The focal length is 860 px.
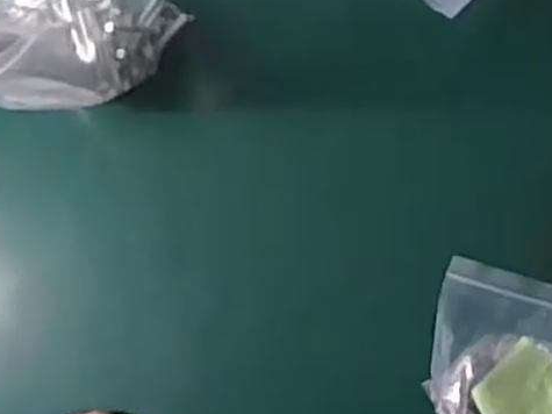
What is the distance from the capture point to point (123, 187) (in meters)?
0.792

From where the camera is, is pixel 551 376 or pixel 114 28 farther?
pixel 114 28

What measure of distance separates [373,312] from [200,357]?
0.165 m

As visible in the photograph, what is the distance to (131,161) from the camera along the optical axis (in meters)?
0.793

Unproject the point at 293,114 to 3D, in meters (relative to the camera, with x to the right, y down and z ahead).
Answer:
(0.019, -0.086, 0.822)

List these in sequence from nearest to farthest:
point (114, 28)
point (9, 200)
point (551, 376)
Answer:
1. point (551, 376)
2. point (114, 28)
3. point (9, 200)

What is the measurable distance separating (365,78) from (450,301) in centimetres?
32.1

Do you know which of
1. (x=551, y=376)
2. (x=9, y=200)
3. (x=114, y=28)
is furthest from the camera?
(x=9, y=200)

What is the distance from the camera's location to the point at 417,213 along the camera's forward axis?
2.747 feet

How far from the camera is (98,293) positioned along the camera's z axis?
2.584 ft

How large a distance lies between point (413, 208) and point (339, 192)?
7.3 cm

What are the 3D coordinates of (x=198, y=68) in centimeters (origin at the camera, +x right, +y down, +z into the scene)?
(-6.3, -12.2, 79.4)

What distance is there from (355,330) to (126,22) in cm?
35.0

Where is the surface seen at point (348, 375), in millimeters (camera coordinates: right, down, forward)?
(71, 162, 842)

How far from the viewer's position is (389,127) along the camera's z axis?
830 mm

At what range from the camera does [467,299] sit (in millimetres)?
552

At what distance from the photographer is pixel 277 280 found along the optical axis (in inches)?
32.96

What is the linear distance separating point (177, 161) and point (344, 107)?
6.24 inches

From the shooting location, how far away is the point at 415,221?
0.838 meters

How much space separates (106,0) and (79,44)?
0.039 m

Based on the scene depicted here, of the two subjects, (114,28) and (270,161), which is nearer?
(114,28)

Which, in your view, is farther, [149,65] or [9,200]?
[9,200]

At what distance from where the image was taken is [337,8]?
2.609ft
